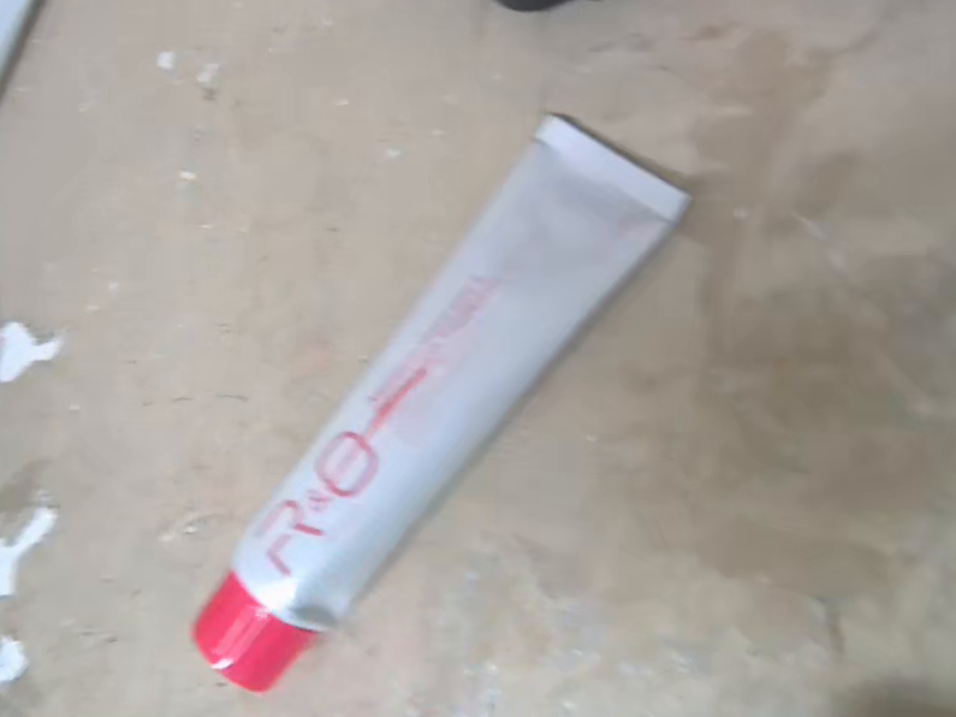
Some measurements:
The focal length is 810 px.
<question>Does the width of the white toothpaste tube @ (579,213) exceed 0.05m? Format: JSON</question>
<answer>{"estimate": false}</answer>
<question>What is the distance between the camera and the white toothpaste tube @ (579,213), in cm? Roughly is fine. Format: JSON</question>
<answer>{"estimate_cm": 22}</answer>
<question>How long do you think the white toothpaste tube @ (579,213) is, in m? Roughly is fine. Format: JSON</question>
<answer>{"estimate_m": 0.16}</answer>
